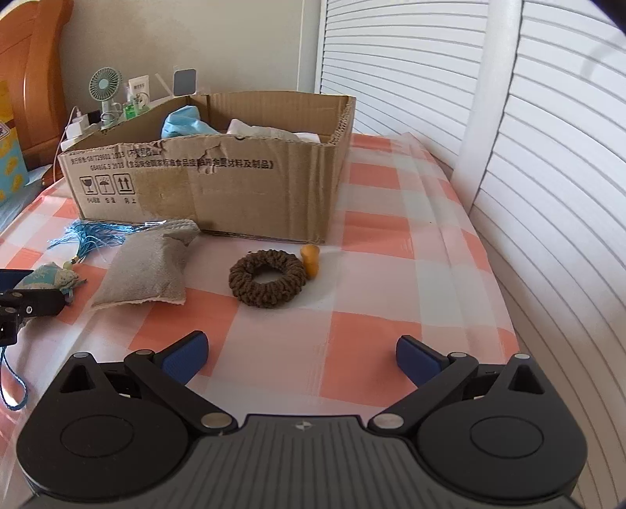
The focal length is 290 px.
If the grey pouch were pushed sideways toward the image's middle, would it go right or left?
Answer:
right
Switching this landscape shot to portrait by rotating it 90 degrees to the left, is the brown scrunchie below or above the grey pouch?
Answer:
above
